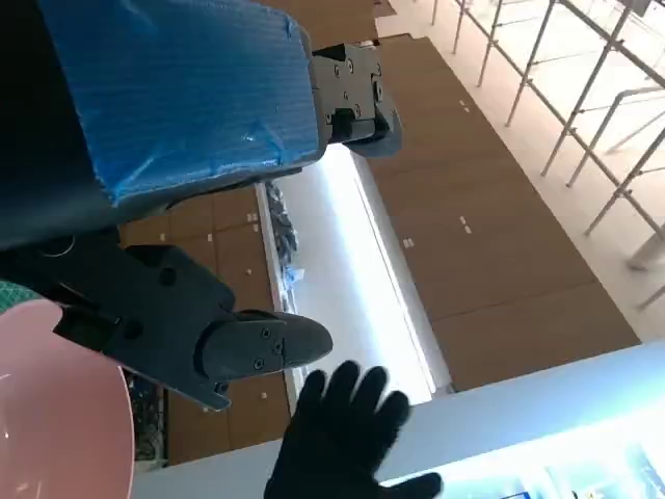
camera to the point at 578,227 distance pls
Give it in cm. approx. 232.5 cm
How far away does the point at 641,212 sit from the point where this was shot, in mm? approx. 2211 mm
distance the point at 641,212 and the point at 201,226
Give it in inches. approx. 92.9 in
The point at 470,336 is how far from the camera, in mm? approx. 1520 mm
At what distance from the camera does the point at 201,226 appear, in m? approx. 2.031 m
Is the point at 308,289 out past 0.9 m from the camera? yes
